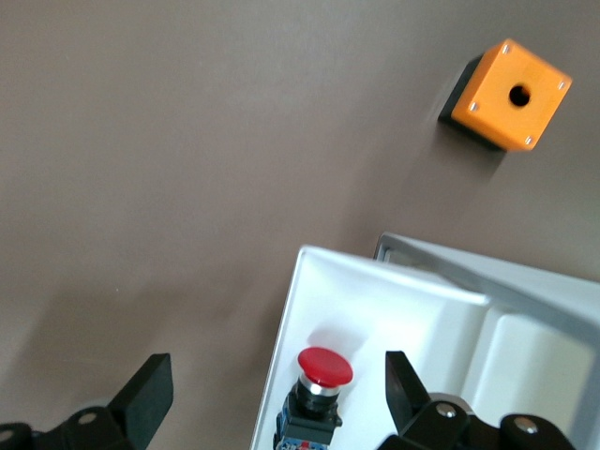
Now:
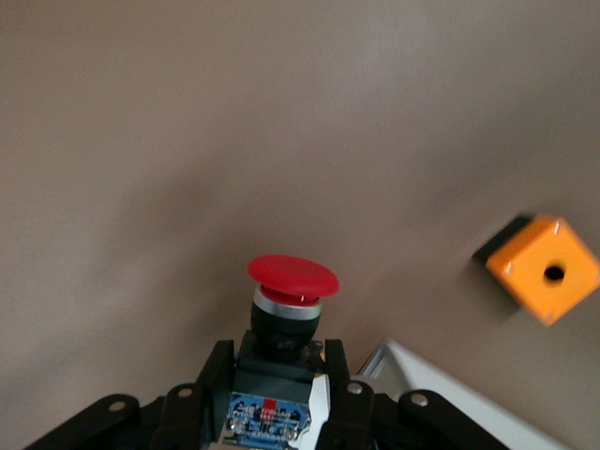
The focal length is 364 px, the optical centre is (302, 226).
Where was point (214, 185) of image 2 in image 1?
[155, 136]
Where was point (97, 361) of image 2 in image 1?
[104, 362]
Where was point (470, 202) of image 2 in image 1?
[416, 66]
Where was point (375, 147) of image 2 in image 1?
[302, 41]
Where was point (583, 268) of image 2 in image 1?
[546, 78]
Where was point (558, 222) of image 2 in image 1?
[506, 43]
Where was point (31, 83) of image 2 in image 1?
out of view
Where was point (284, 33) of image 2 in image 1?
out of view
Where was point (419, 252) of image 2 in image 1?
[384, 134]
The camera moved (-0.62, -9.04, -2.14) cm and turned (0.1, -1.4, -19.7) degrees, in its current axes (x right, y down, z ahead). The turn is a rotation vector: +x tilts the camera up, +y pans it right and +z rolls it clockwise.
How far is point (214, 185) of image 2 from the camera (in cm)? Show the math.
Same point in image 1: (155, 136)
Lens distortion: small
With the camera's turn undone = (155, 136) rotated by (-0.1, 1.4, 19.7) degrees = (203, 95)
Shift in y = 95 - 185 = -90 px
Pixels from centre = 95 - 226 = -131 px
Depth = (focal length · move down - pixels from centre · move ahead) / shift = (364 · (-9.04) - (-131) · (-2.14)) / (-90) = (-3290.56 - 280.34) / (-90) = -3570.9 / (-90) = 39.7 cm
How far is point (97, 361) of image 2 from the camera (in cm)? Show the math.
Same point in image 1: (104, 362)
Lens distortion: small
With the camera's turn undone = (104, 362) rotated by (-0.1, 1.4, 19.7) degrees = (81, 289)
Shift in y = 289 - 361 = -72 px
Pixels from centre = 289 - 226 = 63 px
Depth = (focal length · move down - pixels from centre · move ahead) / shift = (364 · (-9.04) - 63 · (-2.14)) / (-72) = (-3290.56 - (-134.82)) / (-72) = -3155.74 / (-72) = 43.8 cm
